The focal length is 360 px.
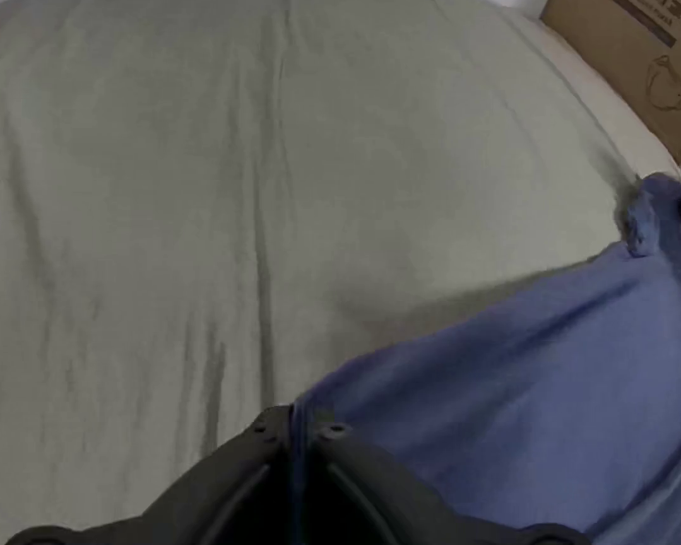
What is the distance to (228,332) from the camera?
0.174m

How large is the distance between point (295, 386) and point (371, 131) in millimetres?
208

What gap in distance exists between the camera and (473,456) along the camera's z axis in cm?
17.7

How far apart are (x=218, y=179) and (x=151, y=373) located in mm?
130

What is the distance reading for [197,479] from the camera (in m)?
0.067

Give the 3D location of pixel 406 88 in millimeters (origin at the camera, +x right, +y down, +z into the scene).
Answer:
(71, -183, 329)

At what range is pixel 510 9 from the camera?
734mm

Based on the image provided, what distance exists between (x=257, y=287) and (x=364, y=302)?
0.060 metres

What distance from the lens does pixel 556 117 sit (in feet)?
1.313

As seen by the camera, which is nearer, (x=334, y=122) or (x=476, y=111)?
(x=334, y=122)

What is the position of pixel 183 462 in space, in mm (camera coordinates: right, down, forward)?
(-69, 88, 139)

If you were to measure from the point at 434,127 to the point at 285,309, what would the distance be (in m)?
0.222

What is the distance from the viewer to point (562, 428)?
19.8cm

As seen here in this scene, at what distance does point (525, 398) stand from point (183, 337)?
0.661ft

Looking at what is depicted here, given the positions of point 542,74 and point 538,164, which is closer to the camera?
point 538,164

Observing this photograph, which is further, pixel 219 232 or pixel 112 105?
pixel 112 105

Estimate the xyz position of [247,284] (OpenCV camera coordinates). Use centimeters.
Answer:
(-5.0, 0.6, 18.9)

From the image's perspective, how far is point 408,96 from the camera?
0.320 m

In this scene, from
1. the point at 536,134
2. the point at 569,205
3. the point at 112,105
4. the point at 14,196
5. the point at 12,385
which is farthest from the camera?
the point at 536,134

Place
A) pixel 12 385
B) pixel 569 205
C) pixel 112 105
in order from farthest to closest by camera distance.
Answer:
pixel 569 205
pixel 112 105
pixel 12 385

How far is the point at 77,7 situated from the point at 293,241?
1.707 ft

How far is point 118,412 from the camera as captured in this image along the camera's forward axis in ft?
0.461

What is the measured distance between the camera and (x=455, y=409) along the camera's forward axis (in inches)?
7.30
